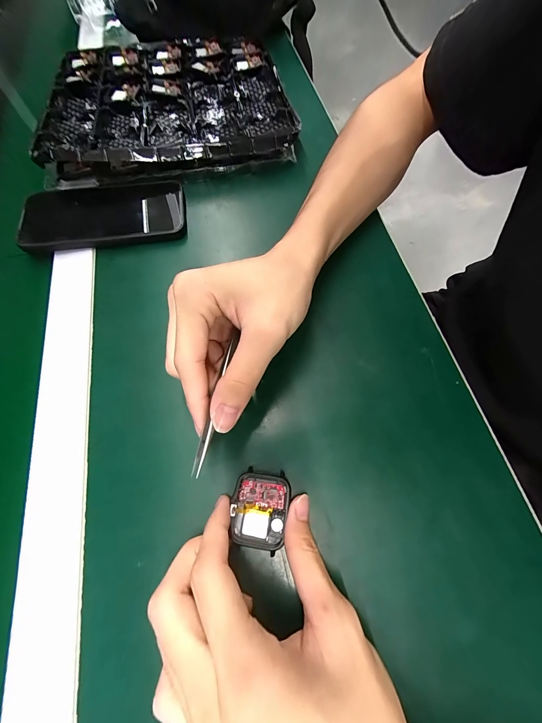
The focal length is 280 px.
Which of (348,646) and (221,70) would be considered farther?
(221,70)

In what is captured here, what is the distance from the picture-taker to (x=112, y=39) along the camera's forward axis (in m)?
0.510

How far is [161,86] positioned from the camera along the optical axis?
0.354 m

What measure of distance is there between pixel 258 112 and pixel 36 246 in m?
0.289

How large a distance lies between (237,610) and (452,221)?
62.26 inches

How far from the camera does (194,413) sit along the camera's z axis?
0.180 m

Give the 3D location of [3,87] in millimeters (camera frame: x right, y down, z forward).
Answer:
(-923, -945, 982)

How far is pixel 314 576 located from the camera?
0.156 metres

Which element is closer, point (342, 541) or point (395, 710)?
point (395, 710)

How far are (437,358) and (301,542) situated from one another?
6.95 inches

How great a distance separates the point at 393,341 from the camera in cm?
24.6

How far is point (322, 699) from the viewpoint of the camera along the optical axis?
0.381ft

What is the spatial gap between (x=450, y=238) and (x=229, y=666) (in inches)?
63.02

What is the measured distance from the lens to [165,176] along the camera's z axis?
0.318 meters

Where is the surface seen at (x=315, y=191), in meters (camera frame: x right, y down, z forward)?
(0.039, -0.147, 0.247)

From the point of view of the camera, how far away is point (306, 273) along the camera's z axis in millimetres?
204

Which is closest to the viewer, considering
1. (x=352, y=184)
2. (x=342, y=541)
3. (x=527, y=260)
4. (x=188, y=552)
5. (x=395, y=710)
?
(x=395, y=710)

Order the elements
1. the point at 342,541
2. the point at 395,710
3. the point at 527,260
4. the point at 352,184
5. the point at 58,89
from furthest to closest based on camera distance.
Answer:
1. the point at 58,89
2. the point at 527,260
3. the point at 352,184
4. the point at 342,541
5. the point at 395,710

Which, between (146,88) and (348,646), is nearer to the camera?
(348,646)

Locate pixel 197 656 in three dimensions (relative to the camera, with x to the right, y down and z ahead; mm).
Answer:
(-34, 134, 129)

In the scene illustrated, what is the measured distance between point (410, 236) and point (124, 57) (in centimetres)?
116.9

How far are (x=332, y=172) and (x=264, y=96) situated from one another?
20.1 centimetres

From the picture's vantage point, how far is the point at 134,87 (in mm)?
354
